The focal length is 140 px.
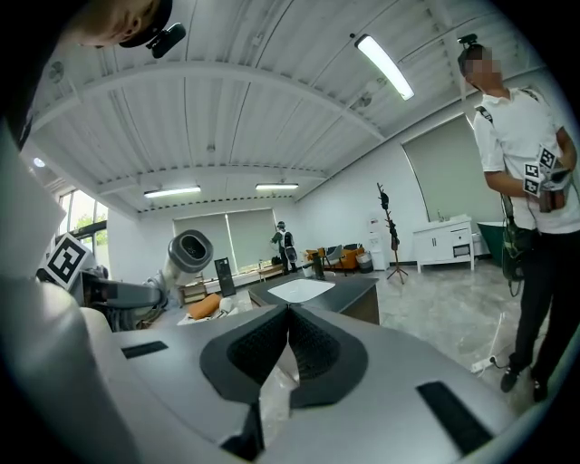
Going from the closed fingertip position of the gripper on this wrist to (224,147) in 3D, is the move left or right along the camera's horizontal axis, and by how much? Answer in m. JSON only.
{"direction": "left", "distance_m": 1.152}

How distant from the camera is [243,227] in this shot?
14.786 ft

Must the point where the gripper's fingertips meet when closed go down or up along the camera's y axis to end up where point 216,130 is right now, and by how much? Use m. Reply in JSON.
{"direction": "up", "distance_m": 1.609}

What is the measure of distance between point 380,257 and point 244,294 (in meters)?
3.375

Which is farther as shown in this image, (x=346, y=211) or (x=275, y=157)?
(x=346, y=211)

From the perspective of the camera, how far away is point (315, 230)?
481.1 centimetres

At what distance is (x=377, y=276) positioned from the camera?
243.6 cm

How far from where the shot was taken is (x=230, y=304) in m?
1.776

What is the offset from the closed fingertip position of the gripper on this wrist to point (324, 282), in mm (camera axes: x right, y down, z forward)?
(231, 263, 741)

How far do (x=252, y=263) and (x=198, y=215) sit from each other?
93.25 inches

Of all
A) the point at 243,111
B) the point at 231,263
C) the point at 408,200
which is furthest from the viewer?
the point at 231,263

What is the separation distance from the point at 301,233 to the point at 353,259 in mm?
2565

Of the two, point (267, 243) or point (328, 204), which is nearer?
point (328, 204)

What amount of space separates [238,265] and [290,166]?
3.356 meters

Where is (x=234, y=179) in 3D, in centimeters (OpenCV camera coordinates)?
(-141.7, -135.9, 317.4)

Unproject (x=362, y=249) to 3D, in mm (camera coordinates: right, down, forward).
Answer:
(1853, 414, 3296)

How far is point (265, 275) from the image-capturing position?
4.042 meters

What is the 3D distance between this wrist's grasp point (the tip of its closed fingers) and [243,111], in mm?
2283

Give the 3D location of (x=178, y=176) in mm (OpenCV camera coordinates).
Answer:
(-2168, -1119, 2109)

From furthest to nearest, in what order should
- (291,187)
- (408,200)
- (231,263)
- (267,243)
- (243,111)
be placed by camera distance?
1. (267,243)
2. (231,263)
3. (291,187)
4. (408,200)
5. (243,111)

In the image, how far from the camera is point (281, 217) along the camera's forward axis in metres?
5.106

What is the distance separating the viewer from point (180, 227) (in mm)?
3606

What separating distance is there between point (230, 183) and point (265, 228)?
2.030 metres

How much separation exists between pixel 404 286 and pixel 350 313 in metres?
2.020

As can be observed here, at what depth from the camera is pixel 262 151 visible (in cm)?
243.5

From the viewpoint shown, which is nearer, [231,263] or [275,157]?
[275,157]

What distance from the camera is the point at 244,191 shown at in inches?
156.60
